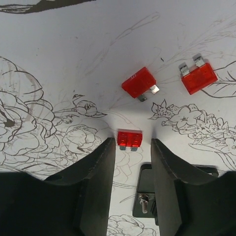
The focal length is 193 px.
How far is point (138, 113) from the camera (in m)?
0.137
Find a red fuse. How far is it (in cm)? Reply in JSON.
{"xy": [130, 139], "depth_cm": 14.8}
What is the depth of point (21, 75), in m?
0.119
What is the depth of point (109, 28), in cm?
10.3
